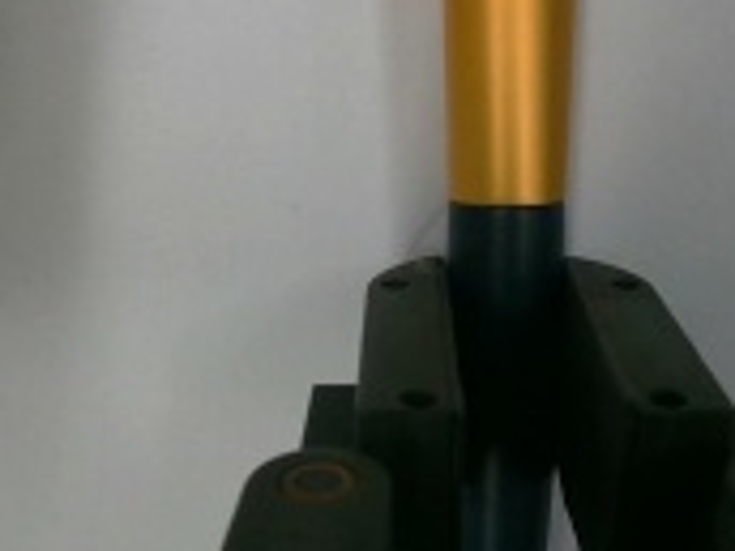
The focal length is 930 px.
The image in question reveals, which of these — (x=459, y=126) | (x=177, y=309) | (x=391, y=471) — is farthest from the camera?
(x=177, y=309)

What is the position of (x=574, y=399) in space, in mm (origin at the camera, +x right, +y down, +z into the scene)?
(20, 12, 86)

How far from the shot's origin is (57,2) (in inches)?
4.33

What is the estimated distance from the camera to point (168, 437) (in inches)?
4.75

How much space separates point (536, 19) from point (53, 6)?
0.057m

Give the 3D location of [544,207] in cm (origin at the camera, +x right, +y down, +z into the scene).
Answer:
(1.8, -0.7, 9.2)

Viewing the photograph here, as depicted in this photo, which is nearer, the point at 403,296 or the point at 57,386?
the point at 403,296

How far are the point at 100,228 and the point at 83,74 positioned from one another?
0.018 meters

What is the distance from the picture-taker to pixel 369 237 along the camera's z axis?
0.112 m

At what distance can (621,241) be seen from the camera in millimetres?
107

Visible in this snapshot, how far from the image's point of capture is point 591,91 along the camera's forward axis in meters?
0.103

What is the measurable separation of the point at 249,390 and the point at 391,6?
5.0 centimetres

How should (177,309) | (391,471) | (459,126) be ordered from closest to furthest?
(391,471)
(459,126)
(177,309)

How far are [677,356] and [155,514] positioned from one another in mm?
75

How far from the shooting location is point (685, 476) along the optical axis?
0.231 ft

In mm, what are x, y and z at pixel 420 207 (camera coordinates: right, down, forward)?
(6, -8, 108)

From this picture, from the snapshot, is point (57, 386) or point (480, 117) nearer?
point (480, 117)

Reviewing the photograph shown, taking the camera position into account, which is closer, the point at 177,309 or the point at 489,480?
the point at 489,480

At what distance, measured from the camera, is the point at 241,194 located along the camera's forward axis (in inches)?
4.43

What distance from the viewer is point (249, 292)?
11.5 cm

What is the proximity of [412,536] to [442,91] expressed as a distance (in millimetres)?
49

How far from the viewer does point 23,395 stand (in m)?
0.122
